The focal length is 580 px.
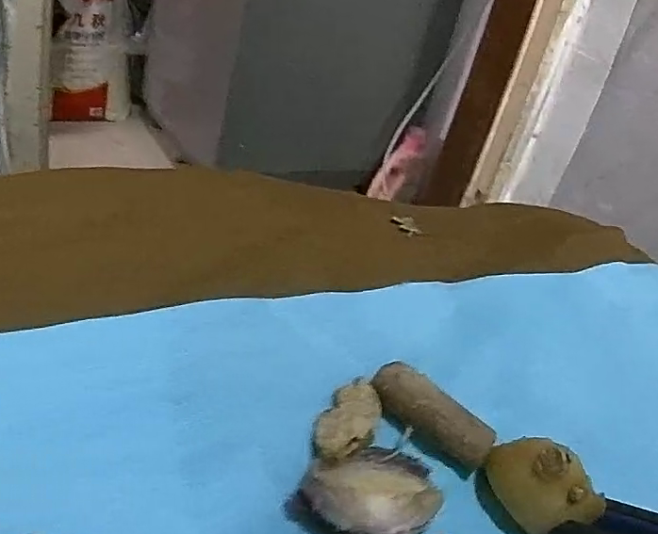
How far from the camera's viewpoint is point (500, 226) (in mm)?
262

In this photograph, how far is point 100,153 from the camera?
1.286m

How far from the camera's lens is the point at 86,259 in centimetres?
17.1

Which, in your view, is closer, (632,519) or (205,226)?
(632,519)

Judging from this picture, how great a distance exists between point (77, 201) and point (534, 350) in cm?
17.1

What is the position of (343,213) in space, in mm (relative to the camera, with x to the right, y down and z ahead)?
(6, -21, 227)

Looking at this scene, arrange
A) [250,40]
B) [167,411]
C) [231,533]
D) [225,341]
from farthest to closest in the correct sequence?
1. [250,40]
2. [225,341]
3. [167,411]
4. [231,533]

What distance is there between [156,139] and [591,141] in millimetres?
977

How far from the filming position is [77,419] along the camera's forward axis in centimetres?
12.7

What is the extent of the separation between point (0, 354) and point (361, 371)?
102 mm

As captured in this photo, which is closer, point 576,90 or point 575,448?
point 575,448

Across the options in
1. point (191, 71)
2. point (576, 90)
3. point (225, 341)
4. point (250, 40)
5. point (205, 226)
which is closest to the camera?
point (225, 341)

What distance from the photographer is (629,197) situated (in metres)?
0.832

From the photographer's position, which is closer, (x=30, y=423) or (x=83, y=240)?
(x=30, y=423)

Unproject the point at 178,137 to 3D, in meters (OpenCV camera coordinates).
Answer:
(-0.321, -0.298, 1.240)

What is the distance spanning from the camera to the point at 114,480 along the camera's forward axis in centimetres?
11.8

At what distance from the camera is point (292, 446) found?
0.464 feet

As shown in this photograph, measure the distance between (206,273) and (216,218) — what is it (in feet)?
0.100

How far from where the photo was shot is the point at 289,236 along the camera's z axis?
205 millimetres

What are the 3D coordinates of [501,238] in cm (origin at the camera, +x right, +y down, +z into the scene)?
(7.6, -1.5, 24.9)

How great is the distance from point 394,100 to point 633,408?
108.3 centimetres

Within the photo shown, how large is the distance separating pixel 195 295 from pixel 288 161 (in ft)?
3.394

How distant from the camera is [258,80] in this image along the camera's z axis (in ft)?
3.393
